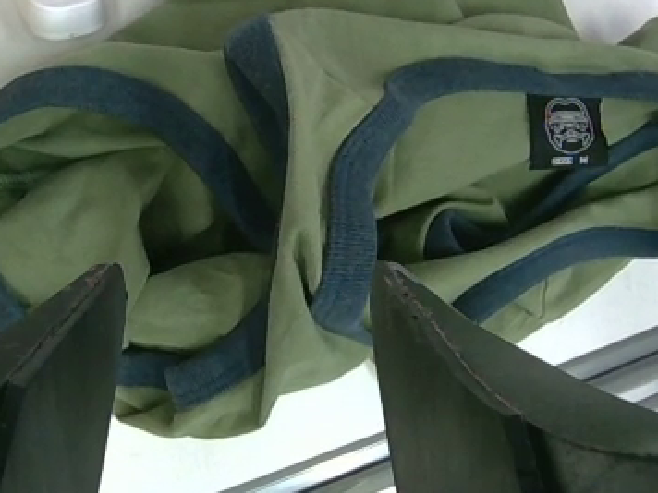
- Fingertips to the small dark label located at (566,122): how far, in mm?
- 220 millimetres
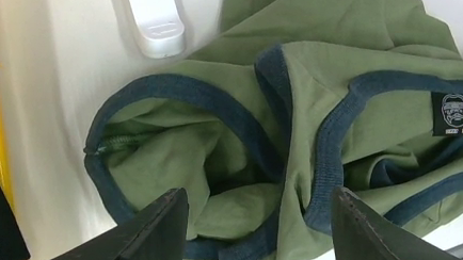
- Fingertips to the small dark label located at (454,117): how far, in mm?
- 218 millimetres
